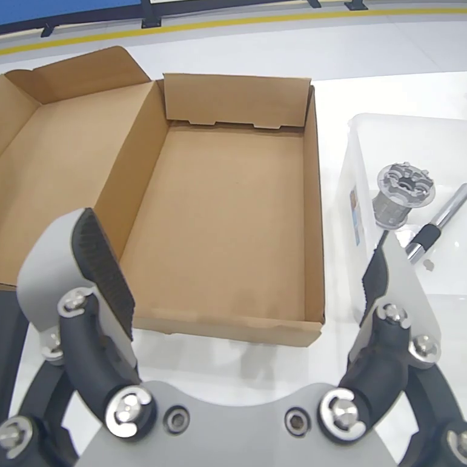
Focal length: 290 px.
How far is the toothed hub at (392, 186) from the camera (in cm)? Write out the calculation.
Physical size ≈ 5.0 cm
Opposite edges: (380, 171), (411, 209)
Apparent size = √((411 - 380)² + (209 - 171)²) = 49 px
Depth = focal length × physical size / apparent size = 290 × 5.0 / 49 = 29.6 cm
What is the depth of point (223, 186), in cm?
37.4
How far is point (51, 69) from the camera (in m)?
0.405
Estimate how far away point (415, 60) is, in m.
1.391
